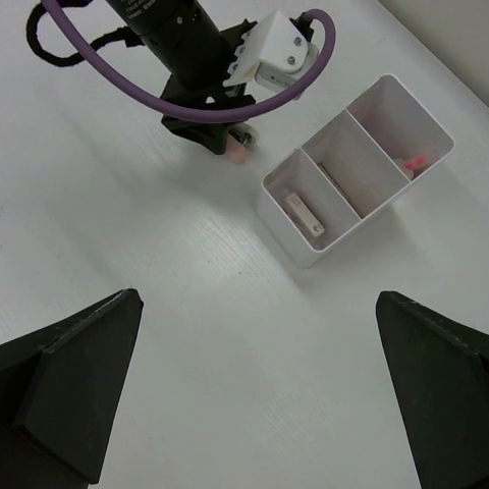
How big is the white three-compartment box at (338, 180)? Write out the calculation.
Physical span ≈ 18.9 cm
Edge pixels: (274, 235), (424, 108)
Span in pixels = √((424 - 274)² + (235 - 108)²) = 197 px
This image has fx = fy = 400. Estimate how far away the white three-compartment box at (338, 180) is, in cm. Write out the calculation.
Distance from the camera = focal length · physical span / span in pixels = 400 · 18.9 / 197 = 38.4 cm
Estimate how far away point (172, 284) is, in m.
0.422
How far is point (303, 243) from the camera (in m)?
0.384
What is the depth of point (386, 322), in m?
0.138
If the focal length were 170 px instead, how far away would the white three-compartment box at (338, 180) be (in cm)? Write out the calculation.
Distance from the camera = focal length · physical span / span in pixels = 170 · 18.9 / 197 = 16.3 cm
